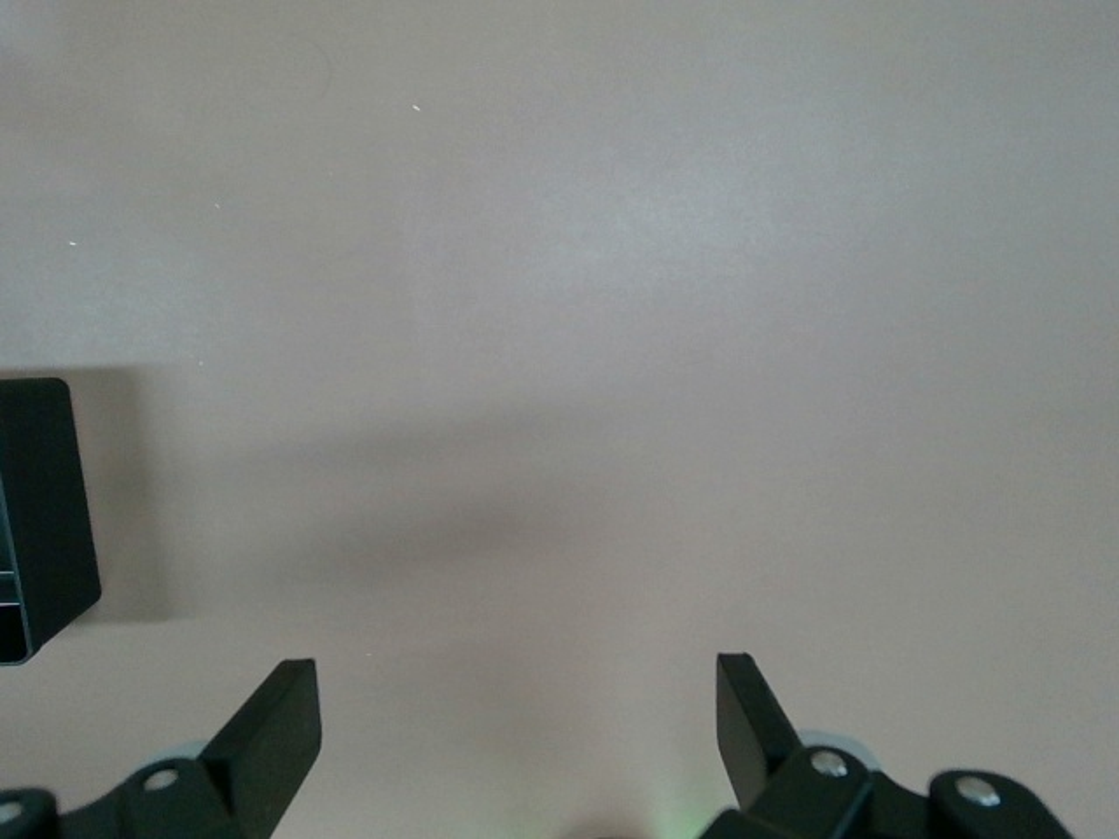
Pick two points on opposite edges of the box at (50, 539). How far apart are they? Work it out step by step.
Actual size ≈ 22.9 cm
Edge pixels: (50, 378), (50, 638)
Apparent size = 638 - 378 = 260 px
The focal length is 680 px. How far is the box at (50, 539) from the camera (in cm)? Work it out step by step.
Depth = focal length · actual size / apparent size = 680 · 22.9 / 260 = 59.9 cm
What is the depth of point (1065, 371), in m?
0.611
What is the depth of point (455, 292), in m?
0.606
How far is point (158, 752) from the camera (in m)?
0.691
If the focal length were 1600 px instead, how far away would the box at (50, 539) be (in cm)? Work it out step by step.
Depth = focal length · actual size / apparent size = 1600 · 22.9 / 260 = 140.9 cm
